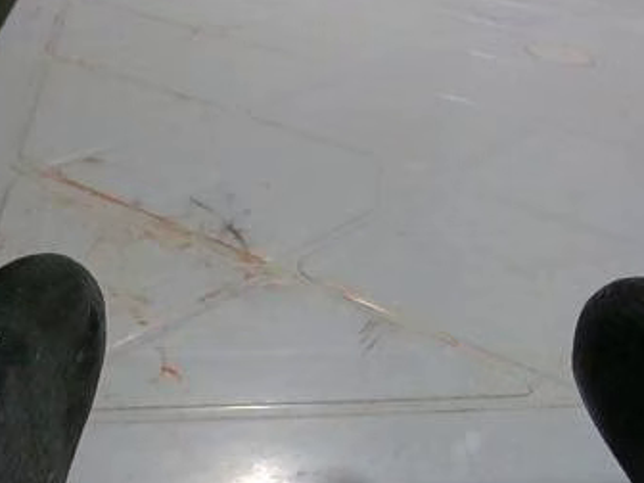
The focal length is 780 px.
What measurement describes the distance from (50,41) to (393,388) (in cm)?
33.2

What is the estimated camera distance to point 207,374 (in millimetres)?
197

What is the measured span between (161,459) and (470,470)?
0.233 feet

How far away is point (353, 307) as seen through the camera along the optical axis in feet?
0.77

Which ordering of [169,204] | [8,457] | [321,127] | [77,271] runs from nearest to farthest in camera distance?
[8,457] < [77,271] < [169,204] < [321,127]

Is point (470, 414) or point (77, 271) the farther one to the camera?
point (470, 414)

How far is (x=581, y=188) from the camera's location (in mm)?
348

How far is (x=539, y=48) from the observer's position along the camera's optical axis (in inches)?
23.50

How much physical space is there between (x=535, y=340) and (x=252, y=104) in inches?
8.18

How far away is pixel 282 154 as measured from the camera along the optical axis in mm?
337

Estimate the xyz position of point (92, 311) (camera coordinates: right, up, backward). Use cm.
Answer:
(-2.9, -0.9, -9.7)

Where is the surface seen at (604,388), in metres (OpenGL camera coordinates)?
(0.036, -0.019, -0.100)

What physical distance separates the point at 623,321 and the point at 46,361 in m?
0.07

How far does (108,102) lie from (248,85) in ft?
0.28

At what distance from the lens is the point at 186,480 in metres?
0.17

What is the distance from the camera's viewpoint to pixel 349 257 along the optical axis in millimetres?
262

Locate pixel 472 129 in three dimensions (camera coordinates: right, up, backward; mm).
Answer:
(77, 57, -403)

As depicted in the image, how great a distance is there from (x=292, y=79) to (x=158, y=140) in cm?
12.8

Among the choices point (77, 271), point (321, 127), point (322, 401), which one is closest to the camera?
point (77, 271)

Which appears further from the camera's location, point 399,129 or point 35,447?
point 399,129

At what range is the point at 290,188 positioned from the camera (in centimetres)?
30.4

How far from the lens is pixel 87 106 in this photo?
0.35 metres
